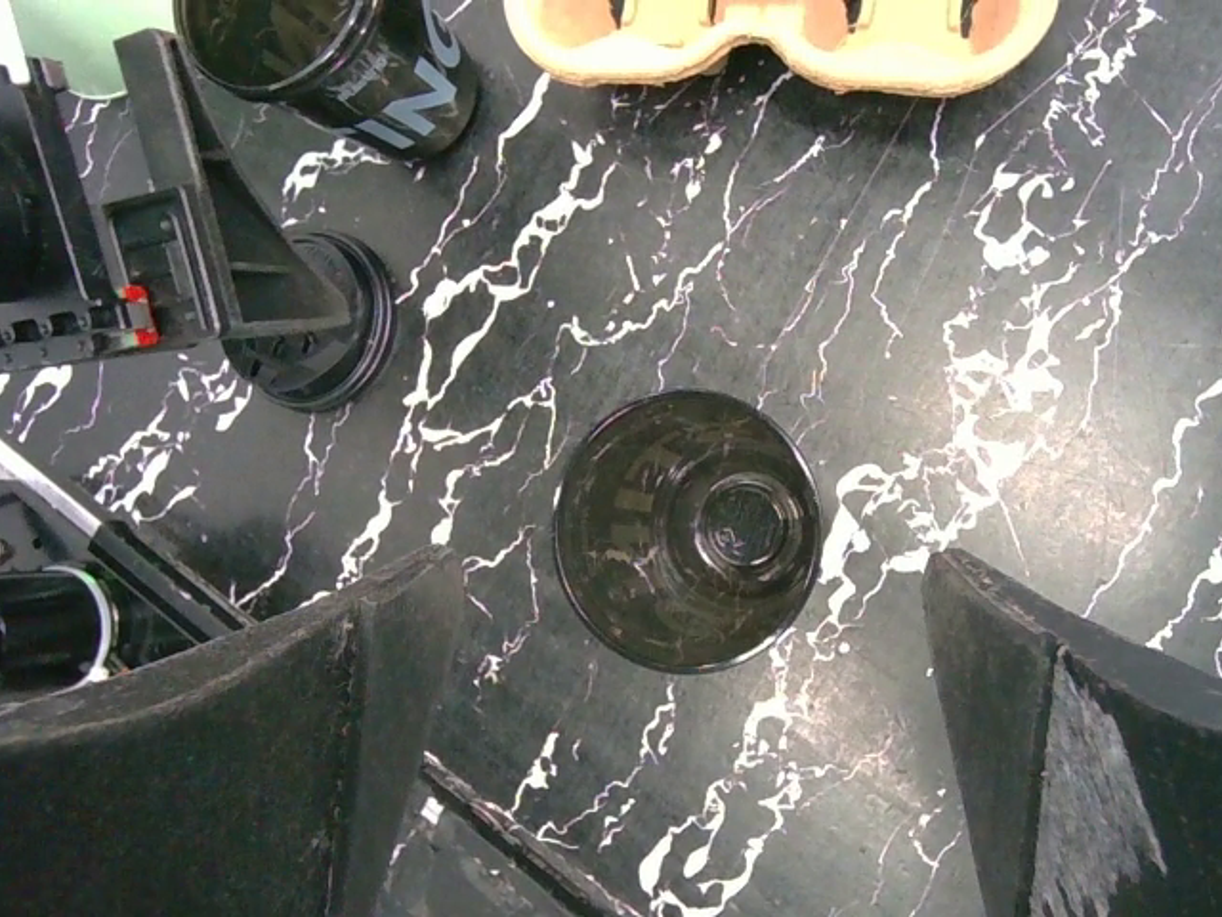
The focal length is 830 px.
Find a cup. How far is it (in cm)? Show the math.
Location: (361, 62)
Opposite edges: (214, 80), (478, 80)
Apparent size = 478 - 214 = 264 px
True size ≈ 10.8 cm
Distance from the camera = focal length * true size / apparent size = 830 * 10.8 / 264 = 34.0 cm
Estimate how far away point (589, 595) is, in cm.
26.9
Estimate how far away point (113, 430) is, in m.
0.437
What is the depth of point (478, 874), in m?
0.372
